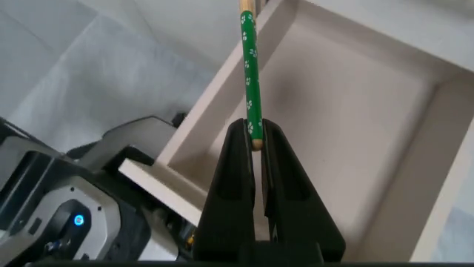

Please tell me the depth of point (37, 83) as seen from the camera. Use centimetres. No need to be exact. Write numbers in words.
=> one hundred two centimetres
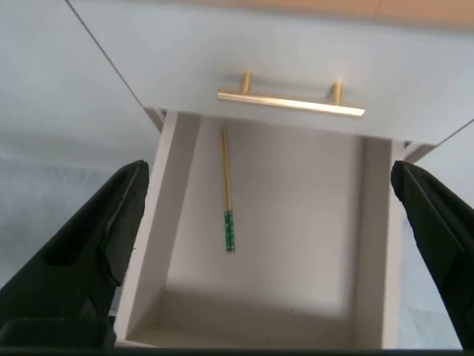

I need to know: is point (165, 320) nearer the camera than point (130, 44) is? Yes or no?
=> no
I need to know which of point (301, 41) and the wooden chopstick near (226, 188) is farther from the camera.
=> the wooden chopstick near (226, 188)
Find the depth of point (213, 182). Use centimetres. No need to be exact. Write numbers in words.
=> sixty-two centimetres
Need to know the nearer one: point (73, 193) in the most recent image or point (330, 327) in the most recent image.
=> point (330, 327) in the most recent image
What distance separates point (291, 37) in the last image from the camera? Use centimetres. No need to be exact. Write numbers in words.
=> twenty-four centimetres
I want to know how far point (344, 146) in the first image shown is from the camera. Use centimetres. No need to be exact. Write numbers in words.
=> forty-seven centimetres
